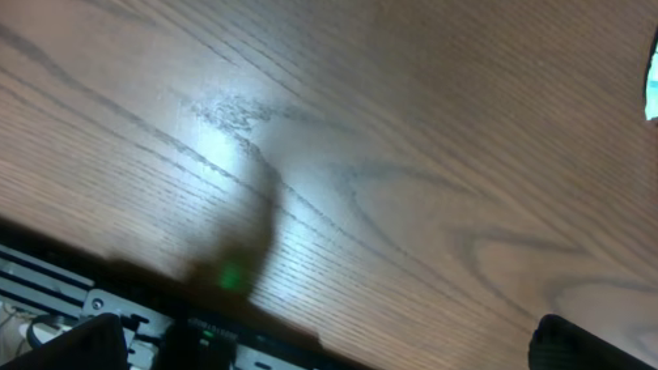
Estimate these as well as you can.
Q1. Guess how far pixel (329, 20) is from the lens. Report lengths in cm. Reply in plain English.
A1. Close to 26.9 centimeters.

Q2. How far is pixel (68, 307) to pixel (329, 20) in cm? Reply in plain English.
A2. Roughly 30.8 centimeters.

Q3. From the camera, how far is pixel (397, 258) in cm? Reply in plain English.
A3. Around 34.9 centimeters.

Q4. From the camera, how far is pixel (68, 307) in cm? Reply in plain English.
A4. About 34.6 centimeters.

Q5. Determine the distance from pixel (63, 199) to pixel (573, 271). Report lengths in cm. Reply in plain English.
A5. 41.7 centimeters or so.

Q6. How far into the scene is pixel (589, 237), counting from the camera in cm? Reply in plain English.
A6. Maybe 33.6 centimeters.

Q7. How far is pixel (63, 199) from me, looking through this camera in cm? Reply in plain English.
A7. It's about 32.9 centimeters away.

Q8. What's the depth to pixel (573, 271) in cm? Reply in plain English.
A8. 35.1 centimeters from the camera.

